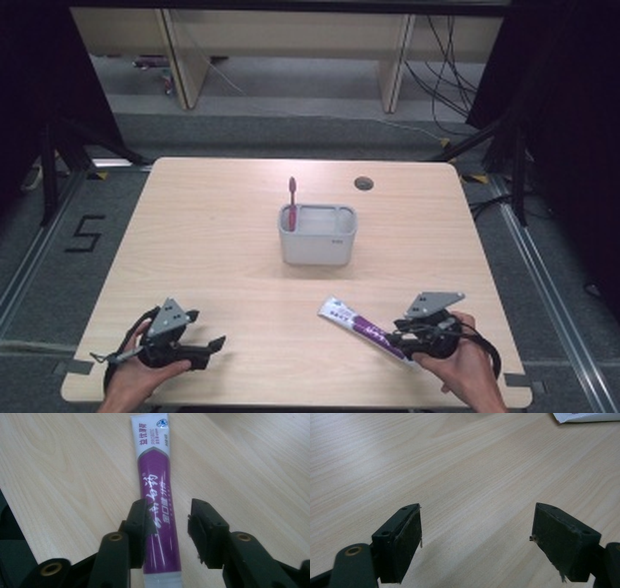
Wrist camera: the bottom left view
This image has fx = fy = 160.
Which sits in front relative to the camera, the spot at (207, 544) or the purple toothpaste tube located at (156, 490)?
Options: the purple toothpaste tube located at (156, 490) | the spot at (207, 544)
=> the spot at (207, 544)
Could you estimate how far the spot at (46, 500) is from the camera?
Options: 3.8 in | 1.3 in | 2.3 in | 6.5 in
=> 6.5 in
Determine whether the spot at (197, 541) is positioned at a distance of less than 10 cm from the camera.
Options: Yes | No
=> Yes
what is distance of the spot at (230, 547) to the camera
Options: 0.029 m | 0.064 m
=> 0.064 m
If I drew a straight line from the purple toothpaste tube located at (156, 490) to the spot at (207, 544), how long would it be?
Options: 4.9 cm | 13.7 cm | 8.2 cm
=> 8.2 cm
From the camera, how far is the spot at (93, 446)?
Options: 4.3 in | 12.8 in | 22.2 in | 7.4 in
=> 7.4 in
